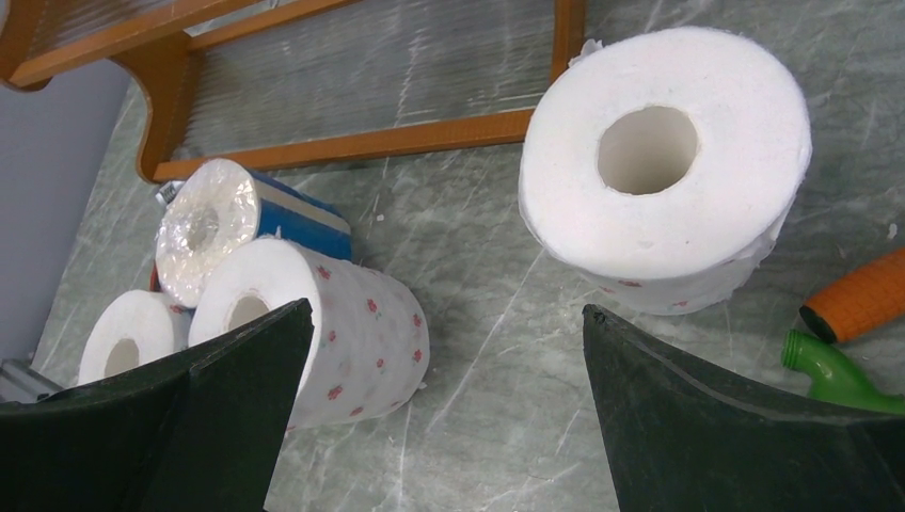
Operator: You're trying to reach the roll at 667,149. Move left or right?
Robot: right
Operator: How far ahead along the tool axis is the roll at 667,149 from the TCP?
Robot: I'd say 84 mm.
